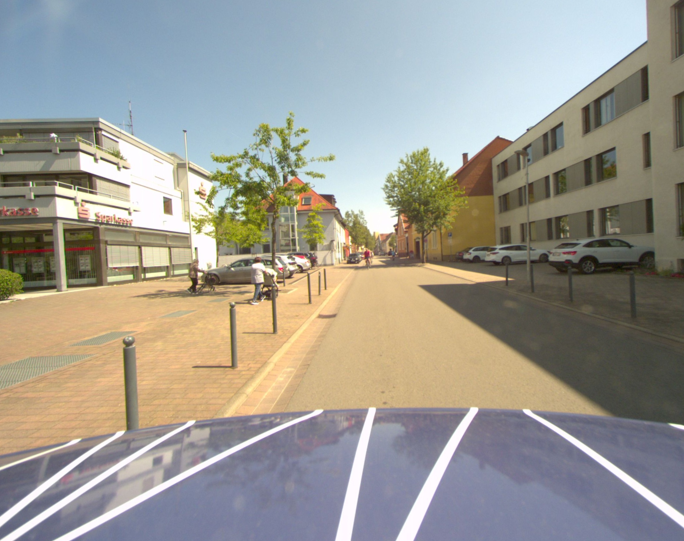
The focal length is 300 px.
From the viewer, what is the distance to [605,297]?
7.98 metres

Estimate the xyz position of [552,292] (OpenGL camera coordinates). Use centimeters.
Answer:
(699, -74, -933)

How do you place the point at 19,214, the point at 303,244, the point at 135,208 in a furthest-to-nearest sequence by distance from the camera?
1. the point at 303,244
2. the point at 135,208
3. the point at 19,214

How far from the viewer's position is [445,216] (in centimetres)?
2901

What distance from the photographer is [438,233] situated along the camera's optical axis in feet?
110

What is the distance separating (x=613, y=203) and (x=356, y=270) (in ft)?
61.8

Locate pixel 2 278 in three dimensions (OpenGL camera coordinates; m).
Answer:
(-12.70, -0.26, -12.90)

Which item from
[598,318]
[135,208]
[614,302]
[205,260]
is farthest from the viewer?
[205,260]

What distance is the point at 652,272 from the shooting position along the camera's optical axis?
10.2 m

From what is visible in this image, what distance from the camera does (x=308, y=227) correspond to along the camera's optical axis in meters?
32.4

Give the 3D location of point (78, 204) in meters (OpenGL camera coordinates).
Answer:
(-12.77, 3.28, -16.19)

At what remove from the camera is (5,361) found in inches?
232

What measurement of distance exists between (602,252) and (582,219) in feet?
26.6

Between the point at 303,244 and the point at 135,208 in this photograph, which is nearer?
the point at 135,208

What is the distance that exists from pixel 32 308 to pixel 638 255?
78.8 feet

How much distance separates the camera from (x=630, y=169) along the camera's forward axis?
14188 millimetres

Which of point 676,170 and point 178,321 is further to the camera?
point 676,170

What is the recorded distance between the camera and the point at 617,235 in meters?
15.7

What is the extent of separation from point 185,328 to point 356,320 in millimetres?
4083

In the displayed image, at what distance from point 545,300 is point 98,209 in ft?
70.2

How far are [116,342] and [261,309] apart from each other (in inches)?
146

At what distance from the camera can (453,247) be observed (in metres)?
31.7

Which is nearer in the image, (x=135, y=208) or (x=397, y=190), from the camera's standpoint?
(x=135, y=208)
